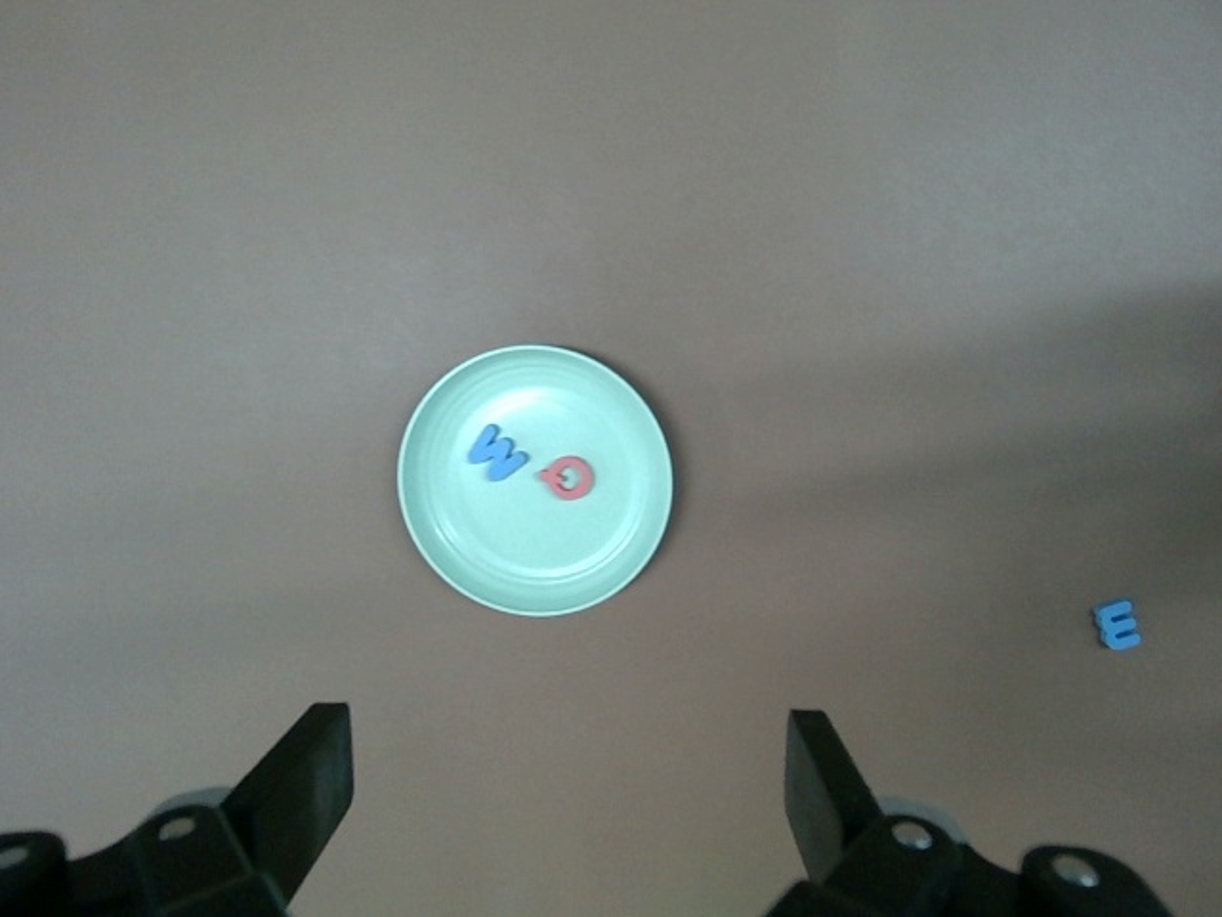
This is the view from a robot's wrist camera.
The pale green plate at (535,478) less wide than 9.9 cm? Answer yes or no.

No.

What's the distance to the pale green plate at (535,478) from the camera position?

556 mm.

